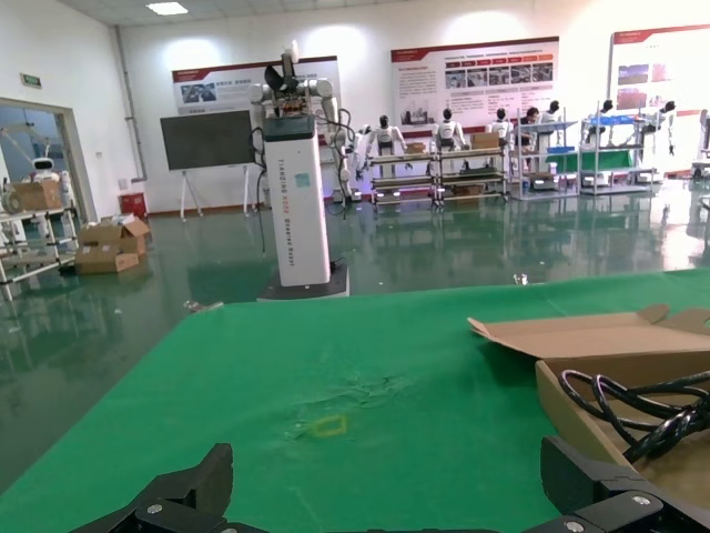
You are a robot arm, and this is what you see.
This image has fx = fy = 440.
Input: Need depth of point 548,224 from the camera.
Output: 4.54 meters.
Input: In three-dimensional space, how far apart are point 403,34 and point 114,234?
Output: 4.85 meters
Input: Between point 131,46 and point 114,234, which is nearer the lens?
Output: Point 114,234 sits closer.
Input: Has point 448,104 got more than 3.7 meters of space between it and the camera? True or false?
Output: True
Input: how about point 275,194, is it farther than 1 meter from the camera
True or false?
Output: True
